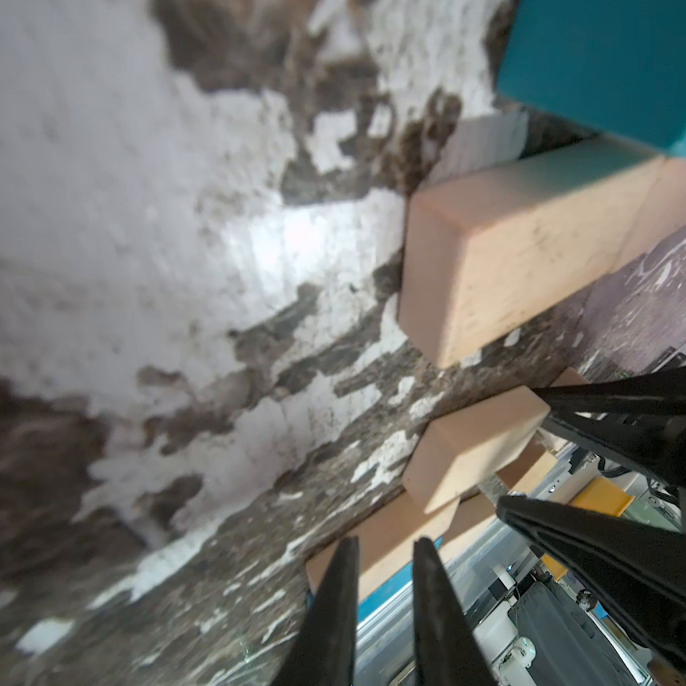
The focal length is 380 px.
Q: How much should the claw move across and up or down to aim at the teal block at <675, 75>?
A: Move the gripper 3.3 cm to the right and 9.4 cm up.
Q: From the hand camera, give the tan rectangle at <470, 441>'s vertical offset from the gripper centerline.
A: Just 0.6 cm up.
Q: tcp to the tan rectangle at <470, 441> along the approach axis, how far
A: 3.4 cm forward.
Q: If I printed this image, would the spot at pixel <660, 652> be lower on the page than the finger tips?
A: Yes.
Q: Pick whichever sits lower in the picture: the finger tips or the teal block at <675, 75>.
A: In the picture, the finger tips appear lower than the teal block at <675, 75>.
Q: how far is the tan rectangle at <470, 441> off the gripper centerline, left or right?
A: Probably 2.6 cm to the right.
